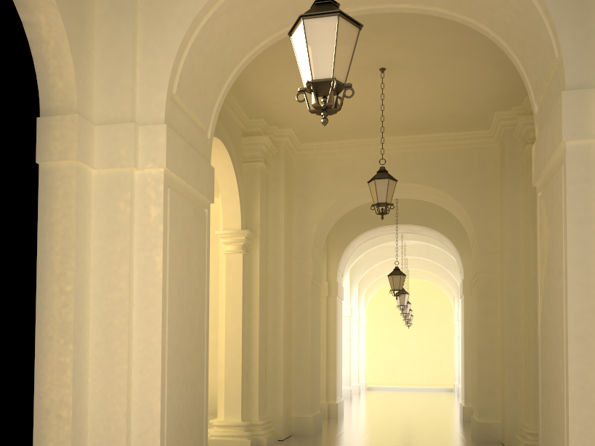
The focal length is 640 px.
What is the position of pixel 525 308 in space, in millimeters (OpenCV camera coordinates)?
(4371, 1641, 12299)

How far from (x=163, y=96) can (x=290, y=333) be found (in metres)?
8.49

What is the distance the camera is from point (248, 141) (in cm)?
1331

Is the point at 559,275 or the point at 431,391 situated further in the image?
the point at 431,391

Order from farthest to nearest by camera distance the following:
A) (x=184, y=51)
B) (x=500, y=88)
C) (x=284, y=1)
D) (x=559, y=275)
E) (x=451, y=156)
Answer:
(x=451, y=156) > (x=500, y=88) > (x=284, y=1) > (x=184, y=51) > (x=559, y=275)

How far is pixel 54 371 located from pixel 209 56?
366cm

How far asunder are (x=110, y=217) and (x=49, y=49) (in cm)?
160

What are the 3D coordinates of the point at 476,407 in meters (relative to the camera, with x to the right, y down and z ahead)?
(3.92, 4.00, 13.55)

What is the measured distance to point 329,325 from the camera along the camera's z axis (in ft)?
61.1

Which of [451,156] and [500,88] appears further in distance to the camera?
[451,156]

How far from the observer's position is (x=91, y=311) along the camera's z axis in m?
6.03

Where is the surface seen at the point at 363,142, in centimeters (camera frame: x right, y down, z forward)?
(145, -175, 1467)

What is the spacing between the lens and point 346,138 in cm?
1462

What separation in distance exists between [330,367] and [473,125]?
808 cm

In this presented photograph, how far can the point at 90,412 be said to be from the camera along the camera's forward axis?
582cm

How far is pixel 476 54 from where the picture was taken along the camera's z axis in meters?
10.9

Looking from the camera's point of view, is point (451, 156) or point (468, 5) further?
point (451, 156)

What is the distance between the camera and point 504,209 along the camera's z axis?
13.2m

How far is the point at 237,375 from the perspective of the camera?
12161 millimetres

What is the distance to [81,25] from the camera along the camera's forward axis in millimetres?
6337

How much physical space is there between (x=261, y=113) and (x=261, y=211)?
1903 millimetres

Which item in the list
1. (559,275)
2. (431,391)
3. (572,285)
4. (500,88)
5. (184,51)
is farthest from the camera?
(431,391)

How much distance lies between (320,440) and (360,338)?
2217 centimetres
